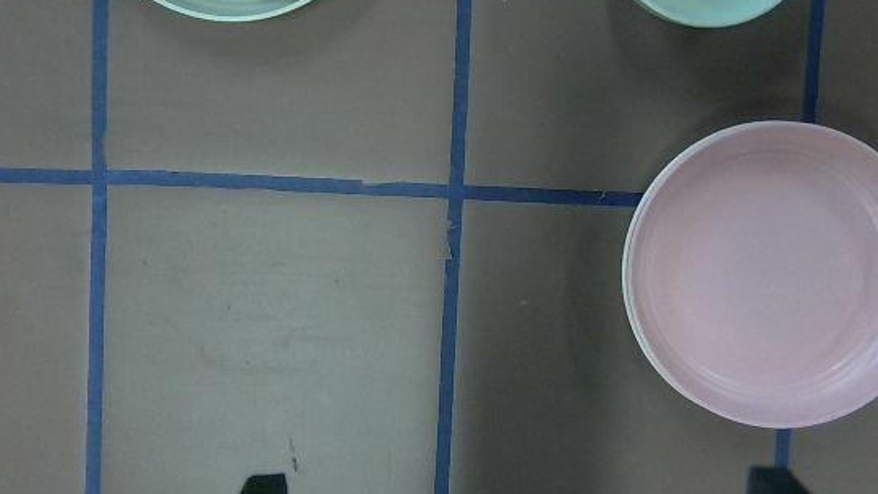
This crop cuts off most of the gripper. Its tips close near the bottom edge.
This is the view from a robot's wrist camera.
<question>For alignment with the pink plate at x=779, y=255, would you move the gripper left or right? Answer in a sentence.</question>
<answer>In this image, the pink plate at x=779, y=255 sits on the gripper's right.</answer>
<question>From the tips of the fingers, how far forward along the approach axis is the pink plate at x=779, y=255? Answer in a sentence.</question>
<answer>The forward offset of the pink plate at x=779, y=255 from the gripper's fingertips along the approach axis is 14.0 in.</answer>
